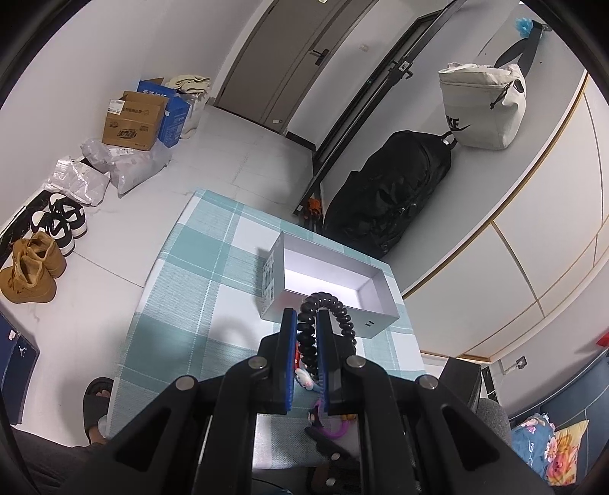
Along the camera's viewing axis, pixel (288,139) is 228.5 centimeters out.
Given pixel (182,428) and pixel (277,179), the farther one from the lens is pixel (277,179).
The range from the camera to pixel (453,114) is 39.3 centimeters.
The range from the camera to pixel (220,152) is 136.6 centimeters.
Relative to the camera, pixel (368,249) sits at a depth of 63.3 centimeters.
